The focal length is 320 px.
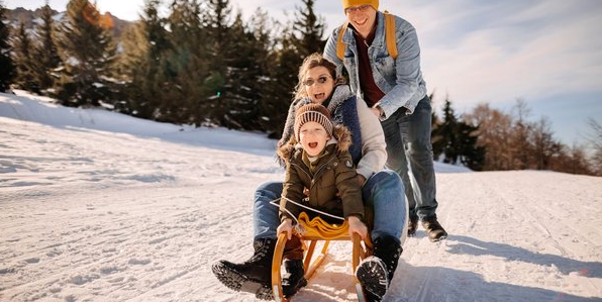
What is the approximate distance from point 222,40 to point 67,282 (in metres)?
19.3

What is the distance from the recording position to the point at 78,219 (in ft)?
9.61

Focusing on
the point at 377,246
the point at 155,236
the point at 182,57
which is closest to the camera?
the point at 377,246

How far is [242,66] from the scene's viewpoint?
19.8 m

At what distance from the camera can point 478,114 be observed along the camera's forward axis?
40.3 meters

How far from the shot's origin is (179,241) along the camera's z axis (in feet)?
8.43

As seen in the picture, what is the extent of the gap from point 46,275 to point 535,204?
484 centimetres

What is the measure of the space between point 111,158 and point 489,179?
8440 mm

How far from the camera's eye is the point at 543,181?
6.79 metres

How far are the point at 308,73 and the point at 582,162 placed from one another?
114 feet

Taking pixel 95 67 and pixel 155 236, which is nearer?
pixel 155 236

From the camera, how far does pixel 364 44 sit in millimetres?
2814

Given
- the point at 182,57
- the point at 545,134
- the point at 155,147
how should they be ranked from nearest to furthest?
the point at 155,147 → the point at 182,57 → the point at 545,134

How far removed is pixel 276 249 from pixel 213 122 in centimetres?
1840

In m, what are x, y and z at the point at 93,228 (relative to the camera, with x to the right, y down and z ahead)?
(-1.73, 0.65, 2.72)

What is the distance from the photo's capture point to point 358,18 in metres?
2.57

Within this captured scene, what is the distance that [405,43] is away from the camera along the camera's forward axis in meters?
2.61

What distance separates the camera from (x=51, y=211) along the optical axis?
3.11 metres

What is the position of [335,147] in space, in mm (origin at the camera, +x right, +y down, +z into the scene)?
(199, -17, 1836)

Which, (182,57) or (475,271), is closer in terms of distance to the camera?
(475,271)

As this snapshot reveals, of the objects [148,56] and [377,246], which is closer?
[377,246]

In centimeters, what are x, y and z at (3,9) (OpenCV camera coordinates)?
(-2174, -1034, 2397)

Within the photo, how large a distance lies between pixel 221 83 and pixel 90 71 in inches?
318
